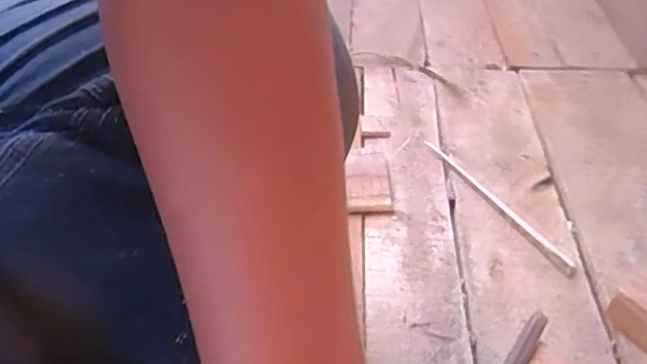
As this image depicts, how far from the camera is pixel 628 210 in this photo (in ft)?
1.58

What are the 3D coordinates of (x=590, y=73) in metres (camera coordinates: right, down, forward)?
(0.291, -0.118, 0.636)

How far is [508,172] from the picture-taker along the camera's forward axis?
1.709ft

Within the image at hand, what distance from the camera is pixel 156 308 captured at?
8.64 inches

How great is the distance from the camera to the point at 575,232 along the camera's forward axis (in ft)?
1.54

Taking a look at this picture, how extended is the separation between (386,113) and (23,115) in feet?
1.35

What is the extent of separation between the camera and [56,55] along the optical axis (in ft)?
0.74

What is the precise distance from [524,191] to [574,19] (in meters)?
0.30

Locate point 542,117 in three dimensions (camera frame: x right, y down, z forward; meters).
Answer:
(0.217, -0.064, 0.579)

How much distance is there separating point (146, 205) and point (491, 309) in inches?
11.14

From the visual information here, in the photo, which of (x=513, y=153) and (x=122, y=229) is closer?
(x=122, y=229)

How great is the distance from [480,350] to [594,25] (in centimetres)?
46.9

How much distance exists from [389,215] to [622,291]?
177 mm

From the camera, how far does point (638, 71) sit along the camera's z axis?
642 millimetres

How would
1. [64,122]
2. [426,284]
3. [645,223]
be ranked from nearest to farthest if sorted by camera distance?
[64,122] < [426,284] < [645,223]

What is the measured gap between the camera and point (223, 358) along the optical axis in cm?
17.6

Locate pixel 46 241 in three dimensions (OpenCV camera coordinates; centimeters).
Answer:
(-9.7, 2.1, 20.5)

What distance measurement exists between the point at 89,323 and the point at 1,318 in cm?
2.8

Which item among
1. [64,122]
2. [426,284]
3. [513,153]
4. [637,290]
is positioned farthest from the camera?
[513,153]

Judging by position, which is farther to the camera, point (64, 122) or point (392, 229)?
point (392, 229)

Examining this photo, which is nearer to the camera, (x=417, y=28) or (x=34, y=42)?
(x=34, y=42)

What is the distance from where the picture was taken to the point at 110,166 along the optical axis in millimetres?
210

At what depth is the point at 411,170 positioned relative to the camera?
523 millimetres
